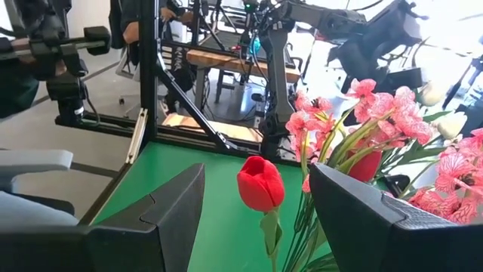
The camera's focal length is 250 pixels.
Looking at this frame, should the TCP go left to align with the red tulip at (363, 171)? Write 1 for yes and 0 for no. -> 0
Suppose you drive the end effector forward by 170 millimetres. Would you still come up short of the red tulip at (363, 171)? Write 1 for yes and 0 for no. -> 0
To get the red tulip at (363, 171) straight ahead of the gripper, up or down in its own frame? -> down
